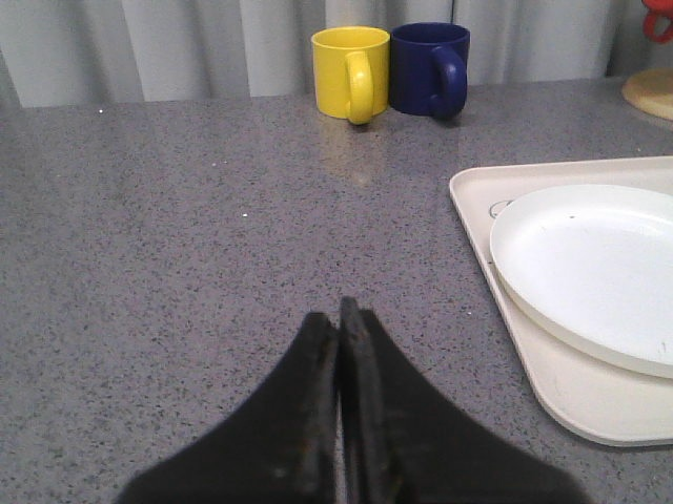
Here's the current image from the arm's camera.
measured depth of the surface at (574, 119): 57.5 centimeters
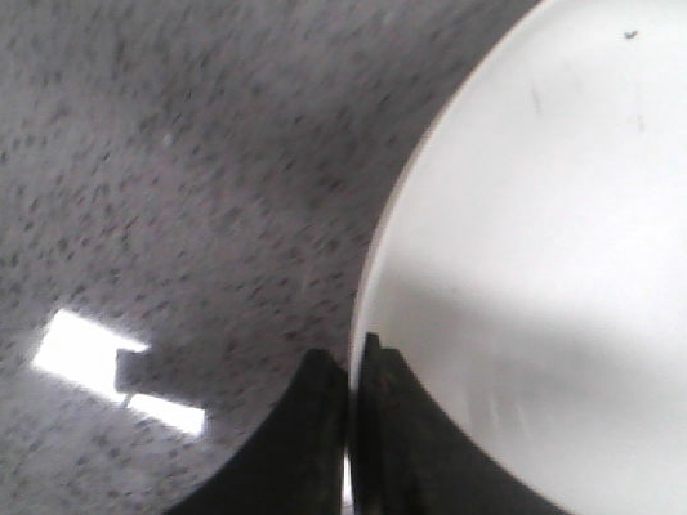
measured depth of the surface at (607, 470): 16.8 centimeters
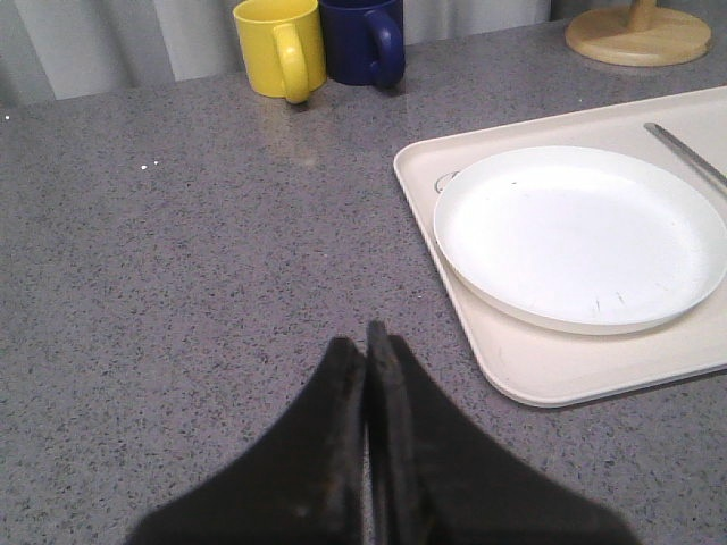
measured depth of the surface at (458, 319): 34.7 centimeters
